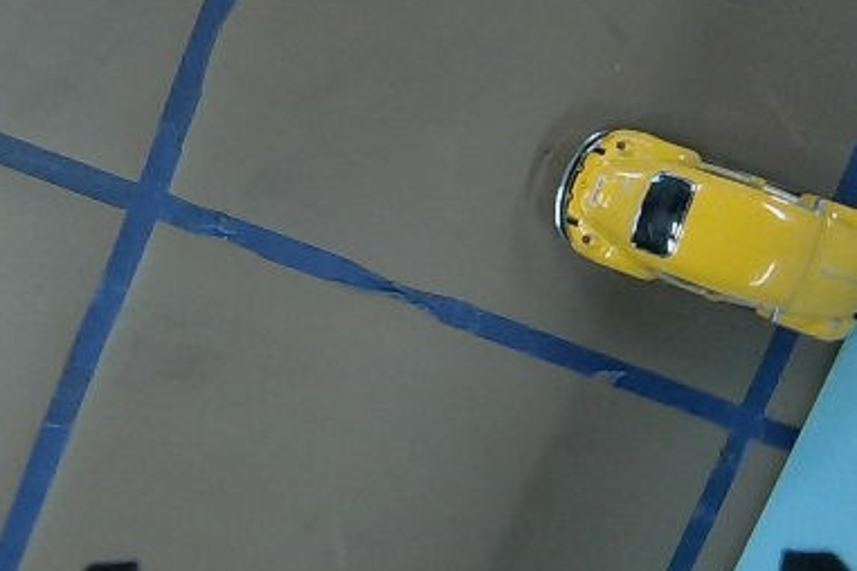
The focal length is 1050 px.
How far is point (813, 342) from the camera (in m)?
0.400
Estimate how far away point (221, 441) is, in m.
0.372
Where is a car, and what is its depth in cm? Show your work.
Position in the image: (648, 210)
Endpoints: (697, 290), (739, 174)
Size in pixels = √((739 − 697)² + (290 − 174)²) = 123 px
Actual size ≈ 4.1 cm
Depth = focal length × actual size / size in pixels = 1050 × 4.1 / 123 = 35.0 cm
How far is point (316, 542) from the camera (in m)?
0.383
